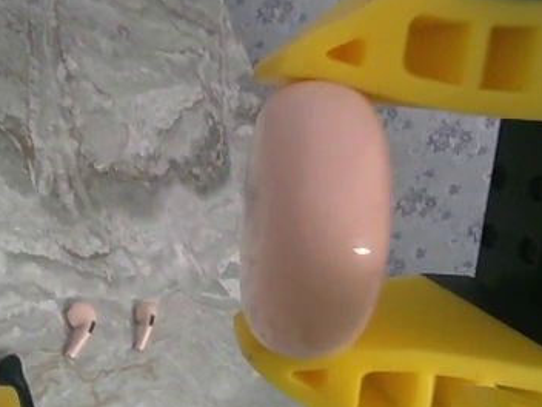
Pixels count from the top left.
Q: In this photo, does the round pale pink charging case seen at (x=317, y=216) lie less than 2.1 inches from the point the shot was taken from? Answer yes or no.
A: No
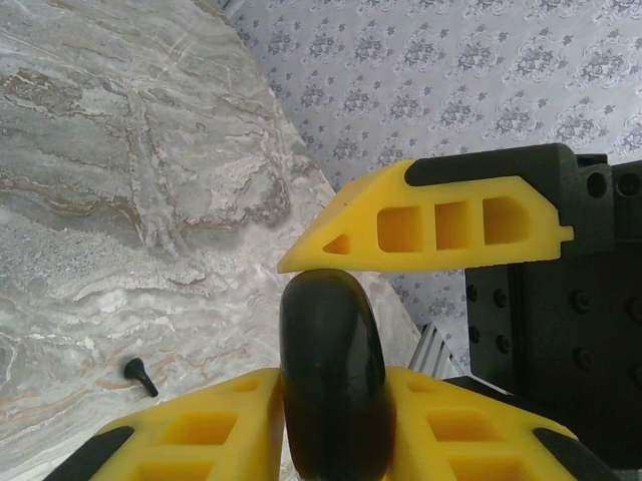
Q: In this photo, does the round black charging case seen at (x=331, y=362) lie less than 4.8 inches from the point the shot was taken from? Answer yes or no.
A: Yes
